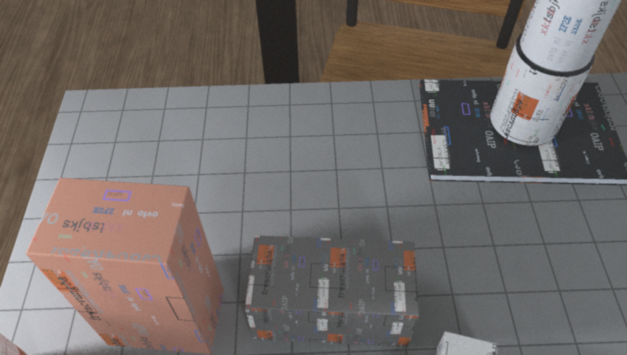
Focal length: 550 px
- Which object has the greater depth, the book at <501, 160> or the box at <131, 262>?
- the book
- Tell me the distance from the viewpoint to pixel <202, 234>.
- The depth is 42.5 cm.
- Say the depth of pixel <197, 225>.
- About 40.8 cm.
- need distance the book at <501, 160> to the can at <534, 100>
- The distance is about 7.5 cm.
